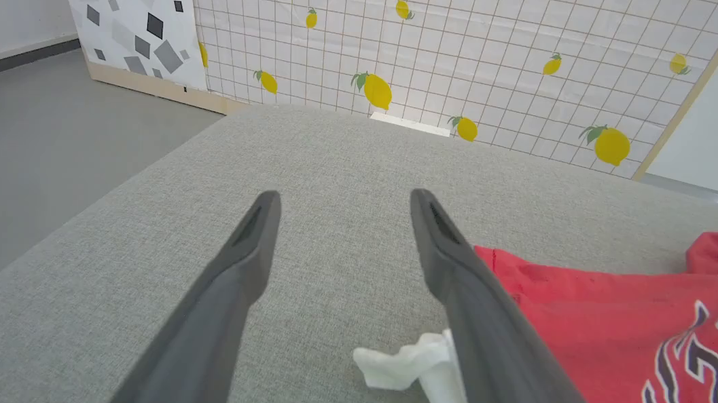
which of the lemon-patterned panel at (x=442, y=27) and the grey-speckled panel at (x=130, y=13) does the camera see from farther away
grey-speckled panel
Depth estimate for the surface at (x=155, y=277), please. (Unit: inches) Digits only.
8.2
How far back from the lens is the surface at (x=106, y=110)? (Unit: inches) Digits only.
41.4
